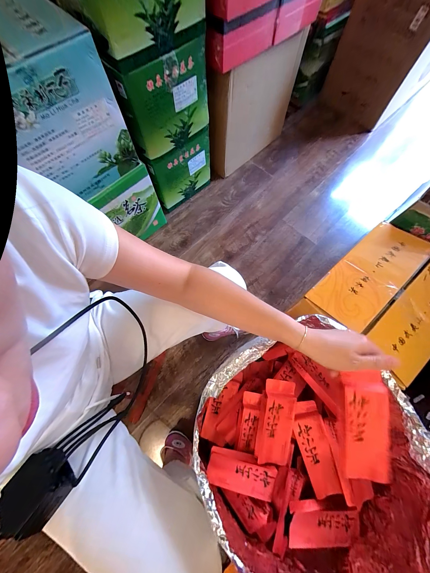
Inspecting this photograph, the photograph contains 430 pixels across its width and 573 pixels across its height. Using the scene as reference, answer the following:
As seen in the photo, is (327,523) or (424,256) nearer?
(327,523)

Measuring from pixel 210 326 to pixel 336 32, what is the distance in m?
1.756

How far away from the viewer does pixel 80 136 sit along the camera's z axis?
1.876 ft

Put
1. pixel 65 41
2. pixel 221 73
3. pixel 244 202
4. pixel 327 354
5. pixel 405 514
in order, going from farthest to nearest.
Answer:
pixel 244 202
pixel 221 73
pixel 65 41
pixel 405 514
pixel 327 354

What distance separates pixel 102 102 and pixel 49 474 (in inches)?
31.56

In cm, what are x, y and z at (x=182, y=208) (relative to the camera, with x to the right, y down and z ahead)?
(-16.0, -37.9, 103.6)

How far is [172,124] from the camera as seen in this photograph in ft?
2.389

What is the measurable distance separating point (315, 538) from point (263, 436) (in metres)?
0.151

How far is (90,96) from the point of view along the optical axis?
1.743ft

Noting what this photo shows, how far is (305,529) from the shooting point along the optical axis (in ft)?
1.073

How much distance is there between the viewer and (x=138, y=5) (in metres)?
0.520

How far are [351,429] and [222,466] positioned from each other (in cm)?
21.9

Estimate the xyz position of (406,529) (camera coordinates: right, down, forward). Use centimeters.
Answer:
(28.7, 36.3, 32.0)

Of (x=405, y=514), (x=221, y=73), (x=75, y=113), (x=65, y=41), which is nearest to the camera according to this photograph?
(x=405, y=514)

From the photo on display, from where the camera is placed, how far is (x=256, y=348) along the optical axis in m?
0.366

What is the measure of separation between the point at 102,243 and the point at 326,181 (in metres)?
1.257

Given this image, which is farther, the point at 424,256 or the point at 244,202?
the point at 244,202

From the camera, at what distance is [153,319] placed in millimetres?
420

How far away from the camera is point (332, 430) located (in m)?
0.360

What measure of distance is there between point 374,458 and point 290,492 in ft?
0.535

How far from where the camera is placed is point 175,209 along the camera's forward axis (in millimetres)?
1037

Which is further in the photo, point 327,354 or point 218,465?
point 218,465

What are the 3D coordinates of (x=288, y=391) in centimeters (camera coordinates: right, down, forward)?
(13.0, 18.6, 38.0)
